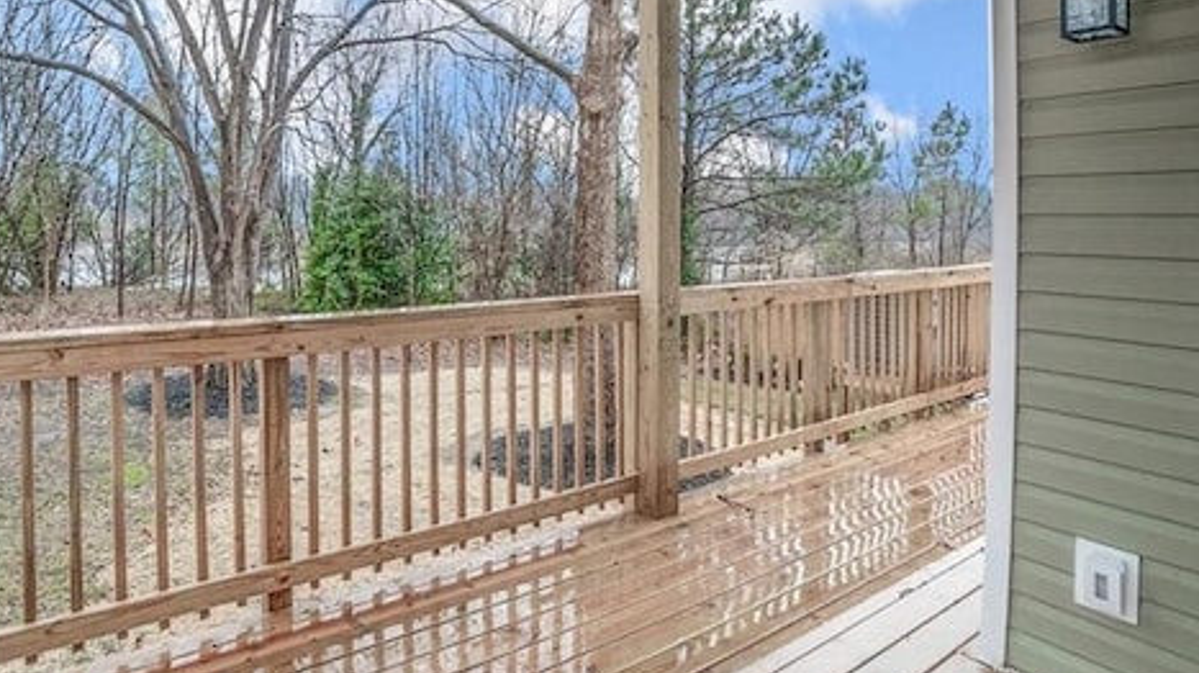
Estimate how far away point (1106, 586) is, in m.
1.865
